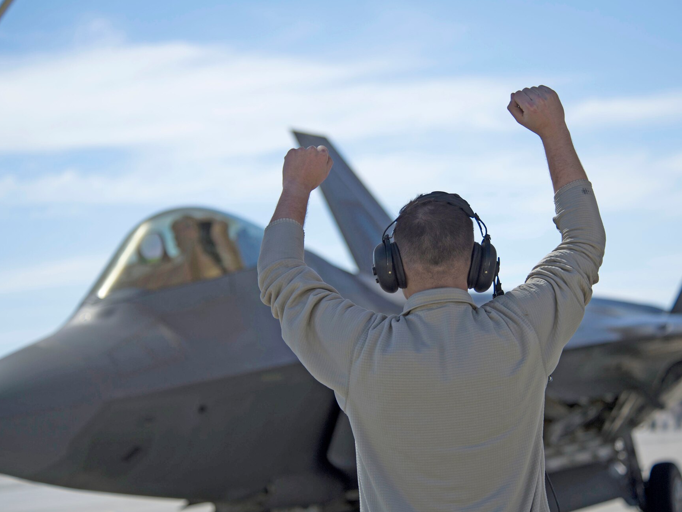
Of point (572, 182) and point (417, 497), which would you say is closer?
point (417, 497)

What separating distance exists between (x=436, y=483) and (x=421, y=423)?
126 millimetres

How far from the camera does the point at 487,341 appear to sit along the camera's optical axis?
4.60 ft

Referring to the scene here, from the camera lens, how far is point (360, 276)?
20.6 feet

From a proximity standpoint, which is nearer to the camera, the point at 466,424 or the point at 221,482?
the point at 466,424

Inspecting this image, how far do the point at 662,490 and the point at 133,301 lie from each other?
5.97 meters

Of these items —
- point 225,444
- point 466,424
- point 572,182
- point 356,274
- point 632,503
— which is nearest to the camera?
point 466,424

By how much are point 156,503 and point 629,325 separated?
1525cm

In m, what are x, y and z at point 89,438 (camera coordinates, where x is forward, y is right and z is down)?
(3.87, -1.34, 0.98)

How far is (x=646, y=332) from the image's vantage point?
21.9 ft

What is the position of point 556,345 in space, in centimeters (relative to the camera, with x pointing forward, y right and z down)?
(150, 45, 19)

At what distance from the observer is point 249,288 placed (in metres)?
4.98

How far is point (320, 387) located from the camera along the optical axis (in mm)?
4898

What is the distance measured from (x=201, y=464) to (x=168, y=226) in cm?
166

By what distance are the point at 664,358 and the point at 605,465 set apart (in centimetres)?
136

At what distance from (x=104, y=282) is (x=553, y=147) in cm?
395

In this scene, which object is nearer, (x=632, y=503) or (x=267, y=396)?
(x=267, y=396)

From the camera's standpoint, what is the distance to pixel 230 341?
4.64m

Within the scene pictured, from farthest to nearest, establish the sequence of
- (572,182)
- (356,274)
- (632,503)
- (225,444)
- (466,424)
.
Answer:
(632,503) → (356,274) → (225,444) → (572,182) → (466,424)

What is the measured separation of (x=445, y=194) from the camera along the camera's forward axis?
162 cm

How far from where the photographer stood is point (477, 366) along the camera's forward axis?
1385mm

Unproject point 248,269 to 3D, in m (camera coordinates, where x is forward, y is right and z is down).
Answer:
(5.11, -0.65, 0.10)

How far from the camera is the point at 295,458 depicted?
4964 mm
